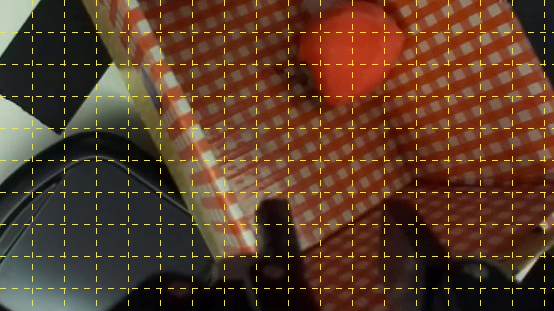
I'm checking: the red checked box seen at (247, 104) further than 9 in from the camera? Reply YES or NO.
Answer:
YES
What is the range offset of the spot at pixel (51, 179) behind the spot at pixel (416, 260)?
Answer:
Approximately 7.6 in
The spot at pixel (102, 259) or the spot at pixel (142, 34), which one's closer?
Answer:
The spot at pixel (142, 34)
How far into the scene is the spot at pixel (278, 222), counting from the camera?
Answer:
Approximately 6.0 in
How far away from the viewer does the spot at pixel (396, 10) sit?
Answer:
Approximately 14.4 in
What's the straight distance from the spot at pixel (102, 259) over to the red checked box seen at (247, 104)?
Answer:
Approximately 4.9 in
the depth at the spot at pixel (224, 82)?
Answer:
Approximately 14.1 in
